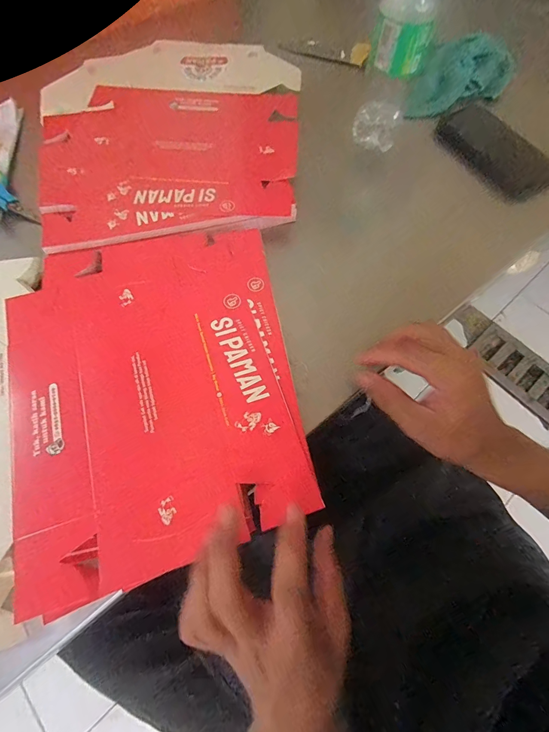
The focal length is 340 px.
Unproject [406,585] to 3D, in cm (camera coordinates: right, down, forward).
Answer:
(14.4, 24.1, 37.7)

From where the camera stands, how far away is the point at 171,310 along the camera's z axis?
13.43 inches

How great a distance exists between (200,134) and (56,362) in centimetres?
33.9

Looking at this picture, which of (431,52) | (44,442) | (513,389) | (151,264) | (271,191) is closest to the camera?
(44,442)

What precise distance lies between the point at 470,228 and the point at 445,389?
2.369ft

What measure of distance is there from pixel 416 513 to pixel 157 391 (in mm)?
330

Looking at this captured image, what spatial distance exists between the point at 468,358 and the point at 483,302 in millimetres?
1318

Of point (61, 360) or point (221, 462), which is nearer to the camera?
point (221, 462)

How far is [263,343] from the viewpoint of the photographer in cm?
32.4

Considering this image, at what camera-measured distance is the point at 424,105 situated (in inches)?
20.66

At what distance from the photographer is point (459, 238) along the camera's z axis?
839mm

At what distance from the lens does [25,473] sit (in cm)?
27.5

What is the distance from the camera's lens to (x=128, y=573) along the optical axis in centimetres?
24.3

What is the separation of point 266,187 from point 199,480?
0.333m

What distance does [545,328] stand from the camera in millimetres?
1322

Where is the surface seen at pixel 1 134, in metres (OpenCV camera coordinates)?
(-0.361, -0.307, 0.456)

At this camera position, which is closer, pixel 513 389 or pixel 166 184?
pixel 166 184

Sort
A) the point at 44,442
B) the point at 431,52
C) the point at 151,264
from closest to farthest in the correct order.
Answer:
the point at 44,442 → the point at 151,264 → the point at 431,52

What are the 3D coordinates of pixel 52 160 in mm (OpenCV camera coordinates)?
(-268, -247, 414)

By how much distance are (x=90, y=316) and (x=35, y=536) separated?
192mm

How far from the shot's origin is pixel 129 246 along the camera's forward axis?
371mm

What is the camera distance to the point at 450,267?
2.995 ft
